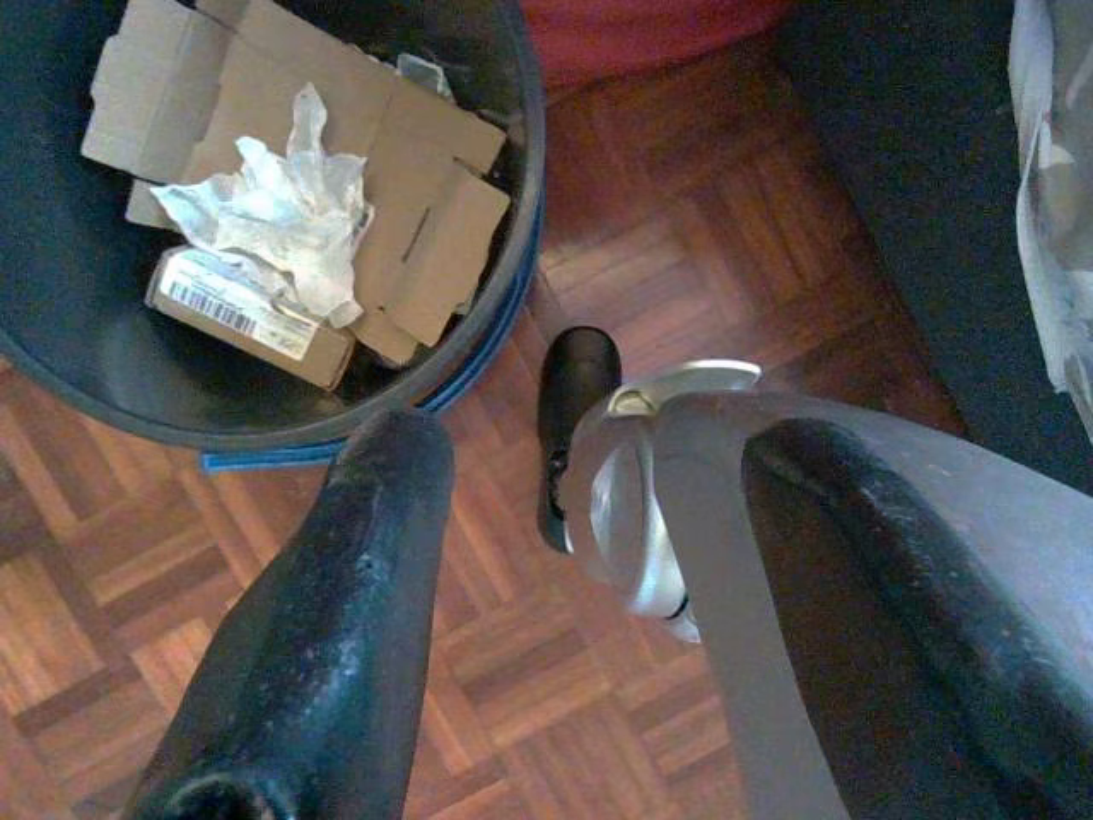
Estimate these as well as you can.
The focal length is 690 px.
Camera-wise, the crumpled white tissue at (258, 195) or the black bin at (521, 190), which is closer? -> It looks like the black bin is nearer.
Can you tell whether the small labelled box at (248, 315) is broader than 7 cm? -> nope
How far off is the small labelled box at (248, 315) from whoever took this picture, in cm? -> I'd estimate 44.2 cm.
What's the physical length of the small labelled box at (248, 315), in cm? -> 12.8 cm.
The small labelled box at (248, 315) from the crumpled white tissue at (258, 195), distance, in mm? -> The distance is about 78 mm.
